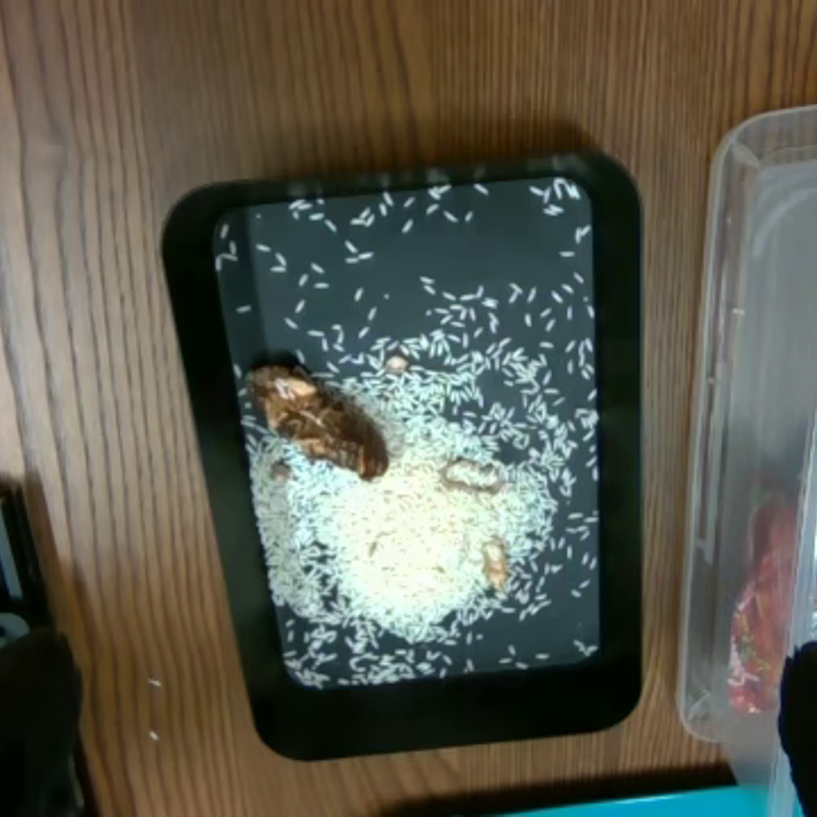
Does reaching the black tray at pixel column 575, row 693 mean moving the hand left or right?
right
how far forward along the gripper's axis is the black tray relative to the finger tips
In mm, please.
217 mm
